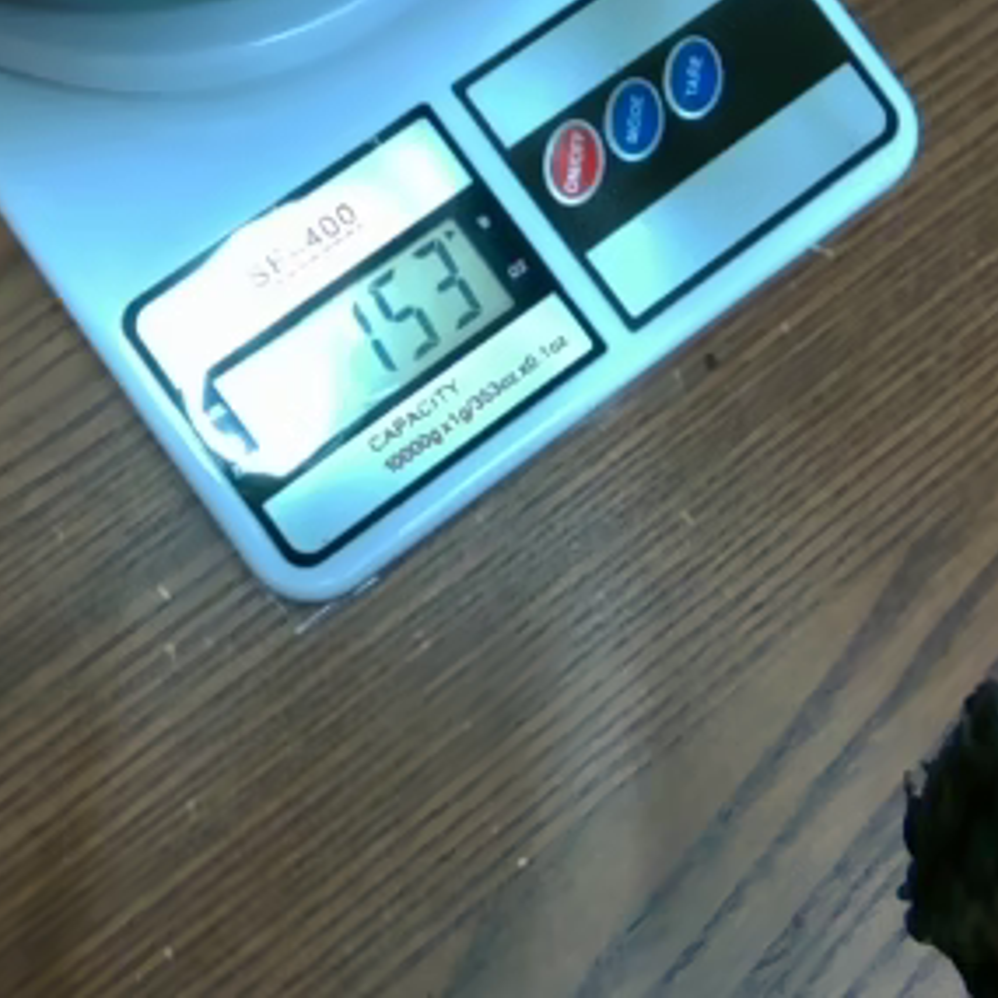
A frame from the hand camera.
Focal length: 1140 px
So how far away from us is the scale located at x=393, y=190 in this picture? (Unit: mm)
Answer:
Depth: 206 mm.
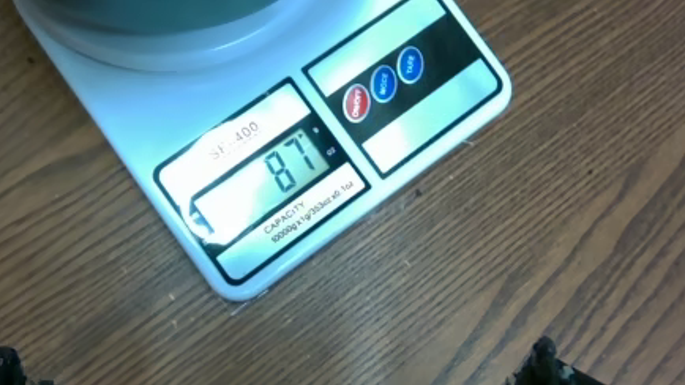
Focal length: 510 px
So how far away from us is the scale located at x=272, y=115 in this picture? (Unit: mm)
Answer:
Depth: 205 mm.
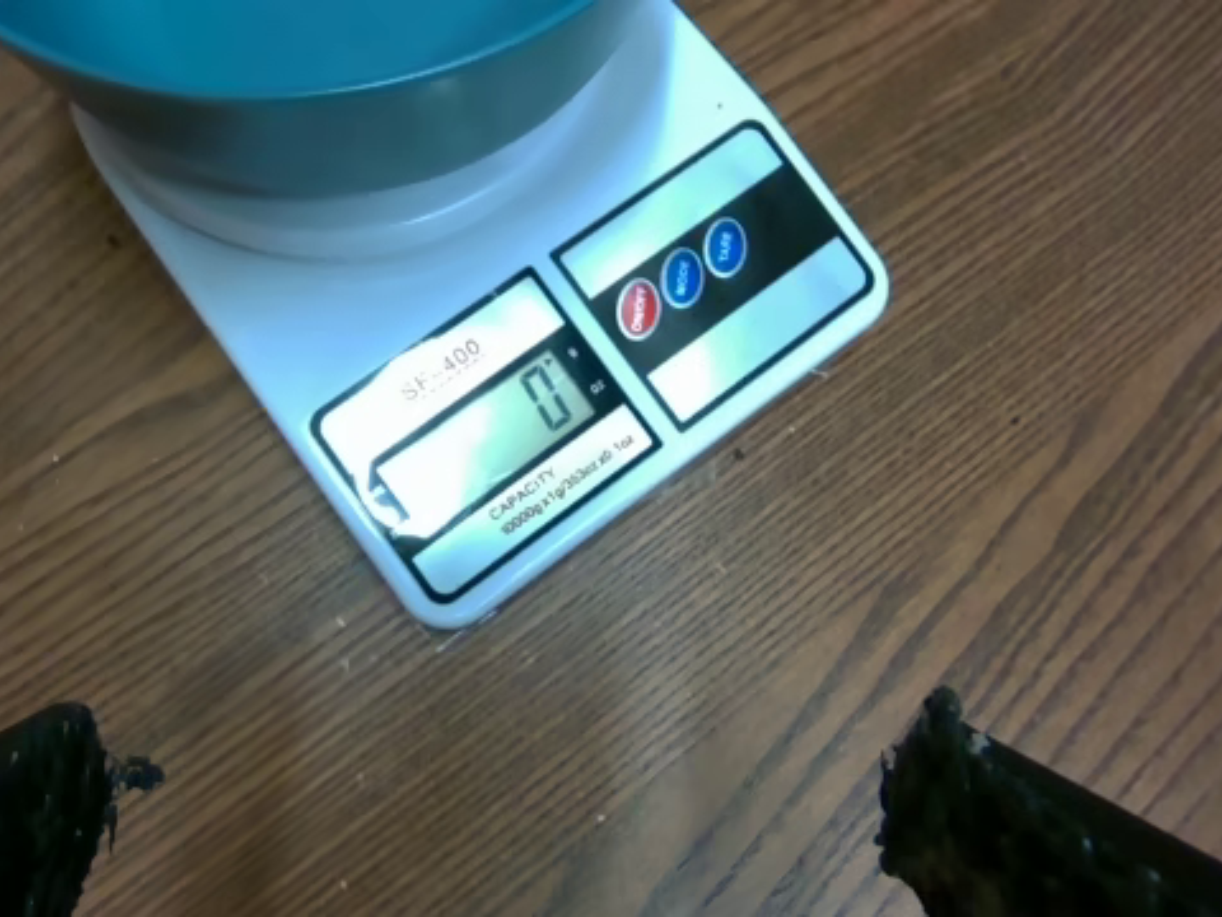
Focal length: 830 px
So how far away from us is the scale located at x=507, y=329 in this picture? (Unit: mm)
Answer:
Depth: 205 mm.
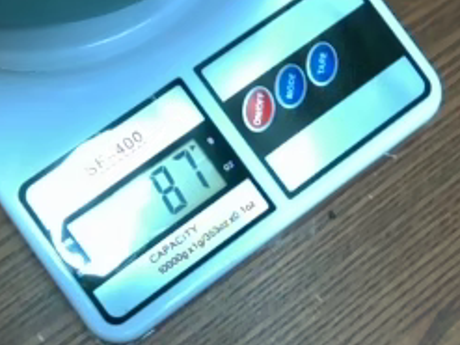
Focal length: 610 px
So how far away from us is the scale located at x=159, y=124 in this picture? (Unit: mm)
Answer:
Depth: 205 mm.
